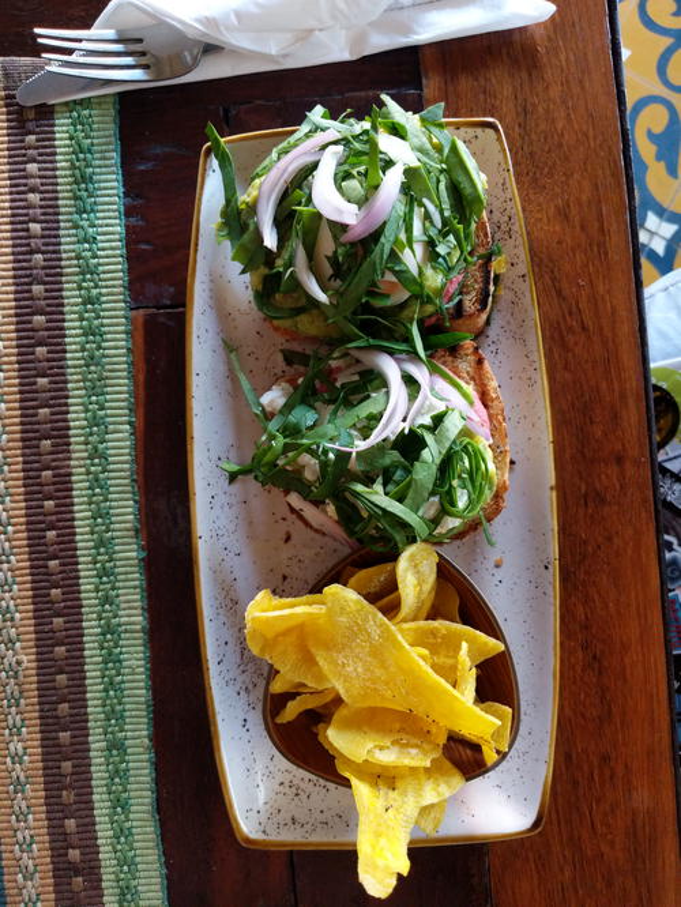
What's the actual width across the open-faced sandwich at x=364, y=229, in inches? Roughly 4.6 in.
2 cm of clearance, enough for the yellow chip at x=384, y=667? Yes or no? no
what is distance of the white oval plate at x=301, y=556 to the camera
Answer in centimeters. Close to 66.2 cm.
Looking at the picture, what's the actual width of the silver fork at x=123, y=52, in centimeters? Best guess: 2.4 cm.
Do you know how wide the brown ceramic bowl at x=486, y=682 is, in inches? Around 4.4 in across.
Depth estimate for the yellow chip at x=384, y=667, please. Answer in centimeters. Somewhere near 59.0 cm.
